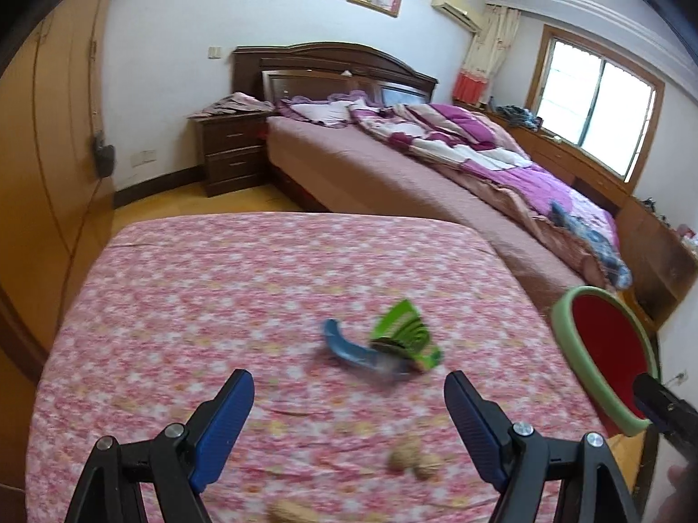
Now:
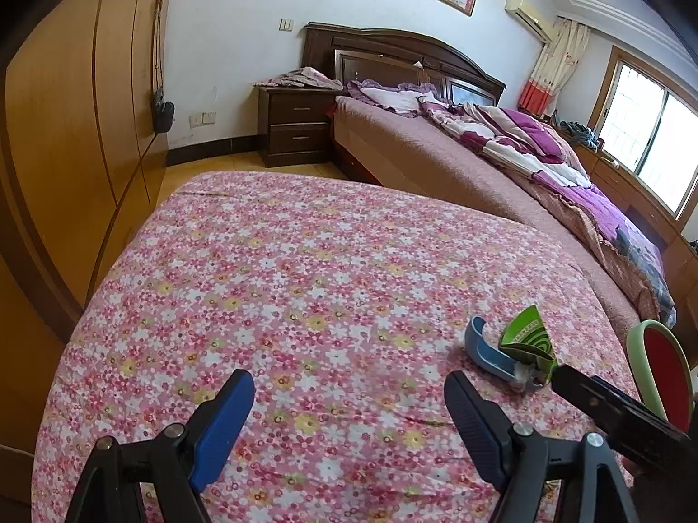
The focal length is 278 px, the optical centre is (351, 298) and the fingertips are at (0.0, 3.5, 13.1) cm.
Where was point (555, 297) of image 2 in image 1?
[452, 284]
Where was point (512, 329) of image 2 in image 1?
[383, 324]
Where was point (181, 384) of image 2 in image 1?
[116, 398]
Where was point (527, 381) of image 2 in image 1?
[392, 371]
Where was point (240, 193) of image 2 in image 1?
[156, 240]
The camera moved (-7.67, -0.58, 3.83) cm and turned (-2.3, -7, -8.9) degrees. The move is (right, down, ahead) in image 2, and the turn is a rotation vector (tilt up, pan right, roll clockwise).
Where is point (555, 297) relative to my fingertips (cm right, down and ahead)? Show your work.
Match in image 1: (452, 284)
Lens distortion: too large to triangulate
Estimated depth: about 25.3 cm
Right of the camera: about 23.2 cm
Down from the camera: about -0.1 cm
Offset = (right, down, depth) - fingertips = (23.2, -0.1, 25.3) - (0.0, 3.5, 13.1) = (23.2, -3.6, 12.2) cm
Between the fingers? no
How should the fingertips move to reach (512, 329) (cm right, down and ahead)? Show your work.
Match in image 1: (383, 324)
Lens distortion: too large to triangulate
Estimated depth: about 19.7 cm
Right of the camera: about 13.0 cm
Down from the camera: about 2.5 cm
Offset = (right, down, depth) - fingertips = (13.0, 2.5, 19.7) - (0.0, 3.5, 13.1) = (13.0, -1.0, 6.6) cm
Between the fingers? no
